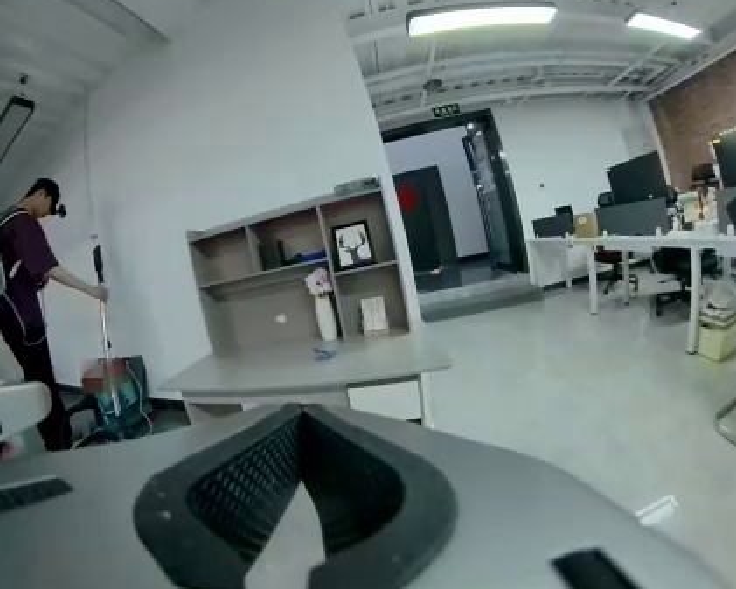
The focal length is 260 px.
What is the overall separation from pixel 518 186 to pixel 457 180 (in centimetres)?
94.1

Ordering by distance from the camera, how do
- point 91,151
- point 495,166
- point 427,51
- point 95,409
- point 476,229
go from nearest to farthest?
1. point 95,409
2. point 91,151
3. point 427,51
4. point 495,166
5. point 476,229

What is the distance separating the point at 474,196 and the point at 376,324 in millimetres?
3818

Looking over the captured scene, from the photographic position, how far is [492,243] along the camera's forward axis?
4.171 metres

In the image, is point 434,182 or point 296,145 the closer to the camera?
point 296,145

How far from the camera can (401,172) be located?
3.902m

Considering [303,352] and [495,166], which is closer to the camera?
[303,352]

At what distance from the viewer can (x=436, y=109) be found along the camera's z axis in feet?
9.275

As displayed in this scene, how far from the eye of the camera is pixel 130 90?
0.998 metres

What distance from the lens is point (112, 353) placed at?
132.2cm

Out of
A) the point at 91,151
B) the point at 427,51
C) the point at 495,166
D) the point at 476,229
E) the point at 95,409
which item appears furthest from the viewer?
the point at 476,229

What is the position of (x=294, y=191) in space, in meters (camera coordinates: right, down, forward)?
(-0.310, -0.457, 1.080)

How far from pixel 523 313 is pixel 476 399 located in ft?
6.015

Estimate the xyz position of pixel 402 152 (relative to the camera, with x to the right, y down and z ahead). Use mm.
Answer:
(621, -2190, 3909)

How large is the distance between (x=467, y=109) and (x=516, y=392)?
356.4cm

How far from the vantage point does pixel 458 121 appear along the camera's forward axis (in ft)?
11.232

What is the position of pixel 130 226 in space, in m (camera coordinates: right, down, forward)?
(-1.410, -0.405, 1.151)

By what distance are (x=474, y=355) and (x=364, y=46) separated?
2.878 m

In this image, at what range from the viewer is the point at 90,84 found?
0.963 meters

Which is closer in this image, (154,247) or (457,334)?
(154,247)

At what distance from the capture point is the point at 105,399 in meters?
0.989

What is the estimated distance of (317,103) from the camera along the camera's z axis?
1.011 metres

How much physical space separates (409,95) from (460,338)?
2905 millimetres
